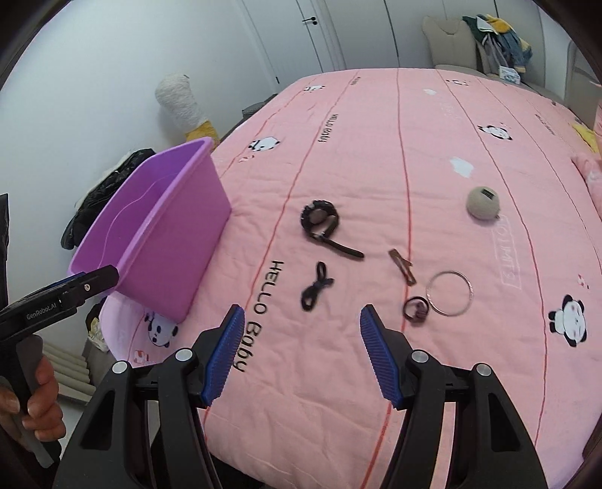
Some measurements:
The pink bed at pixel <339, 151> — depth in inches?
Answer:
21.5in.
The pink bed at pixel <339, 151> to pixel <304, 309>, how far in inches?
Answer:
16.5in.
Work out how much farther pixel <218, 237> lies from the camera than pixel <263, 426> does. [inches]
Answer:
9.1in.
how far away is pixel <408, 76> from the camera in this shot
[inches]
Answer:
32.6in.
Camera distance of pixel <304, 309> in inches?
Answer:
13.1in.
What's the 3D distance pixel <327, 353> to pixel <263, 426> in inches?
Answer:
5.3in.
